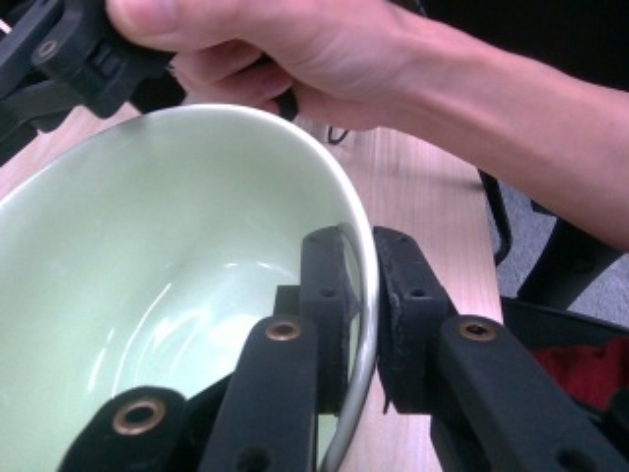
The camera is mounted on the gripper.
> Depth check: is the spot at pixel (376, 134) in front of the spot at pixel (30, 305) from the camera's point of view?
No.
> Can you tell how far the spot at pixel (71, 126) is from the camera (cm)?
About 27.9 cm.
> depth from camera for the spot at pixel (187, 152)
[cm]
About 14.6 cm.
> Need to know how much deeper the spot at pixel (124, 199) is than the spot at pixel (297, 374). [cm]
About 9.4 cm.
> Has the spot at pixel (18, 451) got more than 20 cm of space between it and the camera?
No.
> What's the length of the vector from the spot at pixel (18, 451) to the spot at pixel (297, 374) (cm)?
About 9.4 cm.
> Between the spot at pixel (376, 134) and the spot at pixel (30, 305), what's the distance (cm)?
About 26.5 cm.
